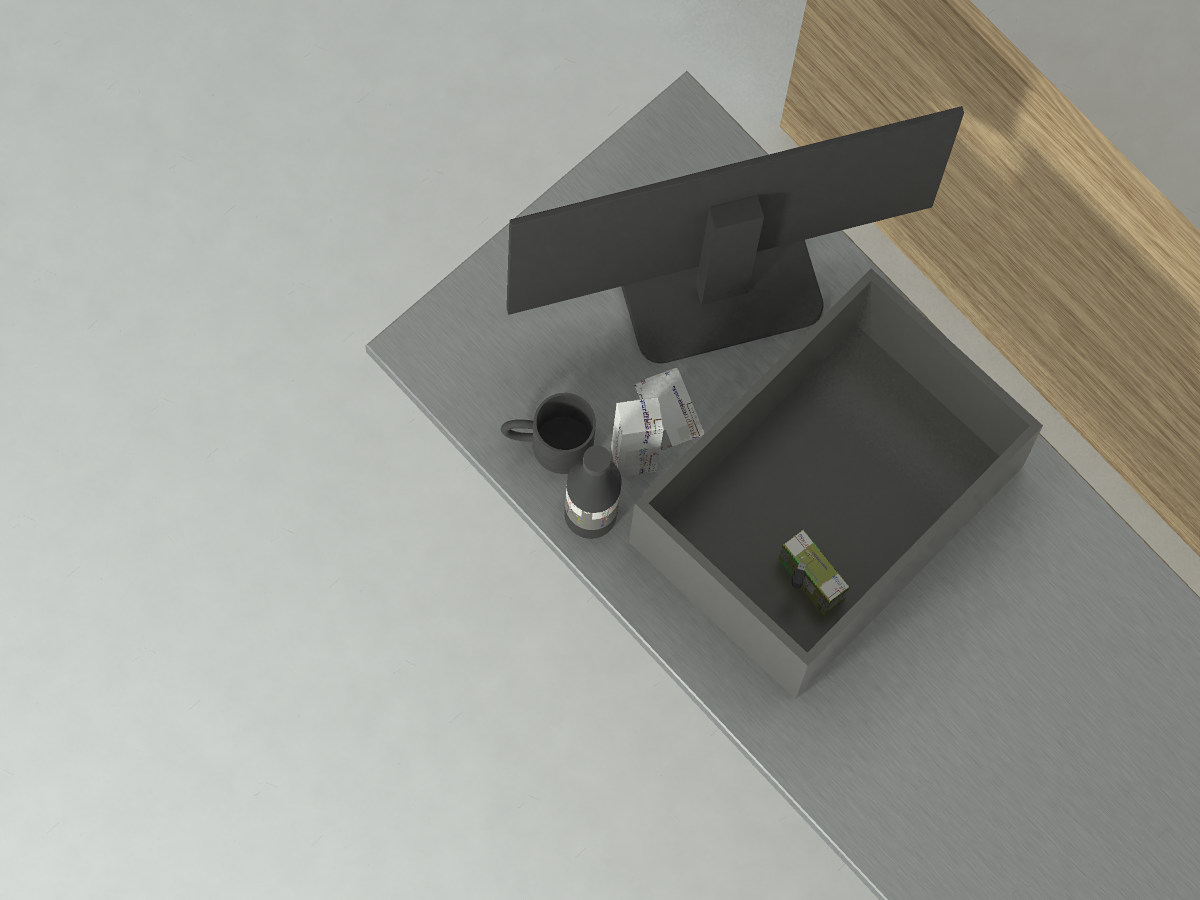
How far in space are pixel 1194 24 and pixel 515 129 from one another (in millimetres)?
926

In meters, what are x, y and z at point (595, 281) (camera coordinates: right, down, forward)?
(-0.005, -0.189, 4.557)

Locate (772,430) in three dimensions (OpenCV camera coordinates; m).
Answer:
(0.197, -0.022, 4.634)

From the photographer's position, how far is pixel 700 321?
465.9 centimetres

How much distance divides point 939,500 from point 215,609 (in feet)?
3.470

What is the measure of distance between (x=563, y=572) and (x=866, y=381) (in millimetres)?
705

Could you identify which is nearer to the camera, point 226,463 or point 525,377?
point 525,377

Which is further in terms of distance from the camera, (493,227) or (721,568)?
(493,227)

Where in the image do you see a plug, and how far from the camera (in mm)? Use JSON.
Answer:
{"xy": [799, 576], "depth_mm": 4498}

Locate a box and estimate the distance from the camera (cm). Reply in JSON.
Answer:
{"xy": [637, 436], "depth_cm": 446.0}

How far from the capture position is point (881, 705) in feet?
14.941

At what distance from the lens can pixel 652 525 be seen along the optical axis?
444.7 centimetres

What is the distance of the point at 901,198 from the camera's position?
15.008ft

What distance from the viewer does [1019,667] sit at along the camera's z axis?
4571 mm

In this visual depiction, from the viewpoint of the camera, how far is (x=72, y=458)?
206.13 inches

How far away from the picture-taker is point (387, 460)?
5.249 m

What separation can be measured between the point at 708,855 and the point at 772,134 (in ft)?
3.192

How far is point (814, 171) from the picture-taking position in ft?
14.416
